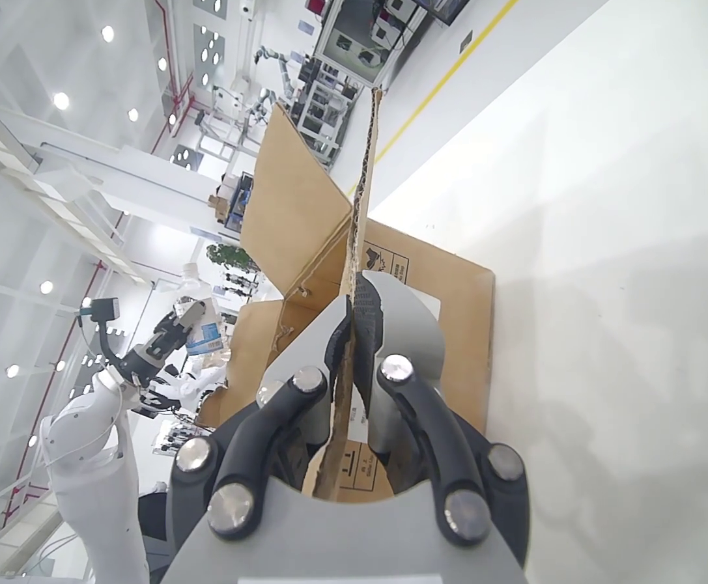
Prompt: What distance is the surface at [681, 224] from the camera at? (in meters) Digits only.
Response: 0.174

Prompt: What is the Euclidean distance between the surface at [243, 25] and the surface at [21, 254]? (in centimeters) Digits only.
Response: 631.8

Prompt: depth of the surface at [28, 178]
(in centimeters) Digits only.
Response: 523.9

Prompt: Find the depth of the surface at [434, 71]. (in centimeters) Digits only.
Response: 229.2

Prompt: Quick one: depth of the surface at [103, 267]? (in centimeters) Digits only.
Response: 781.2

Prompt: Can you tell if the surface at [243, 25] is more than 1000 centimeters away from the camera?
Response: no

